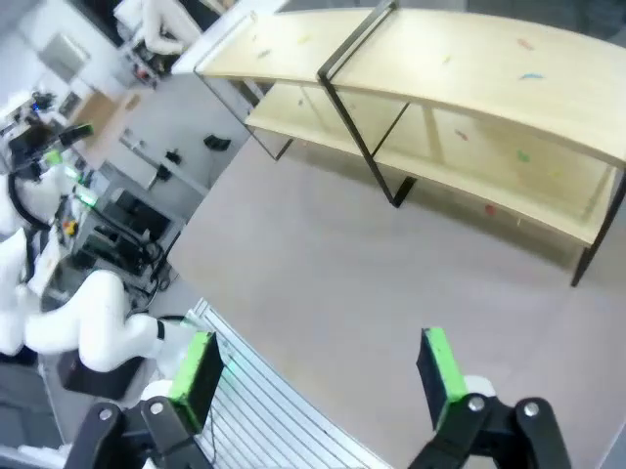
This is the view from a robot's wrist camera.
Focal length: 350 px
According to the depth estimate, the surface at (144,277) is 2.39 m from the camera.
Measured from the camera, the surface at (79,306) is 0.75 m away.
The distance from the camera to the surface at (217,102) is 3.11 m.
